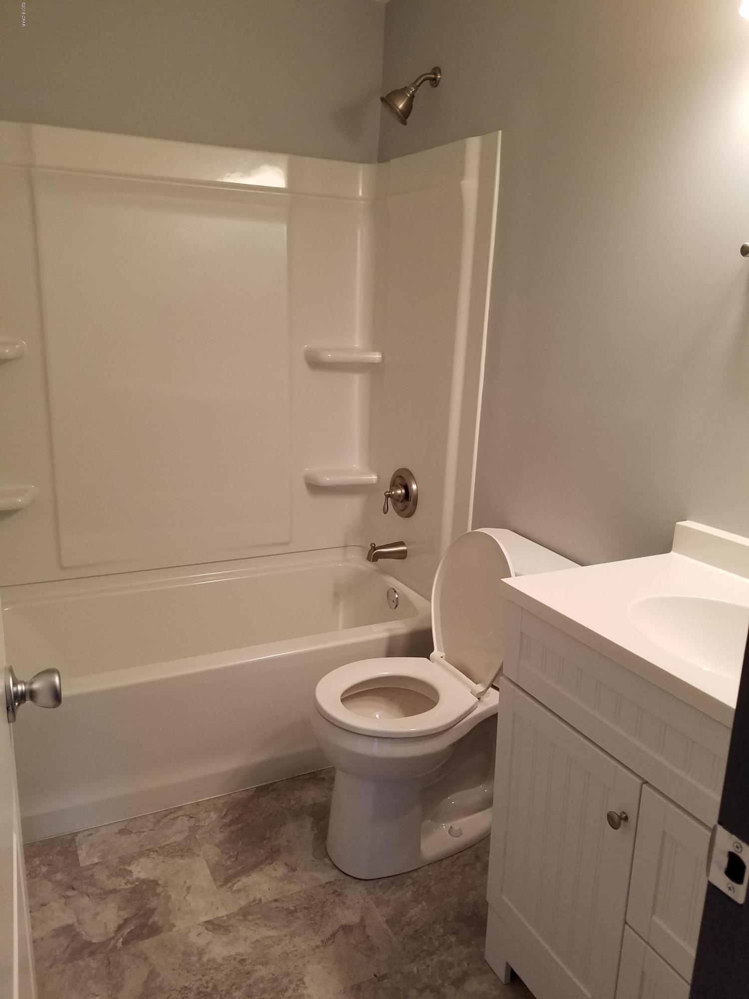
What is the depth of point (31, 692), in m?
0.83
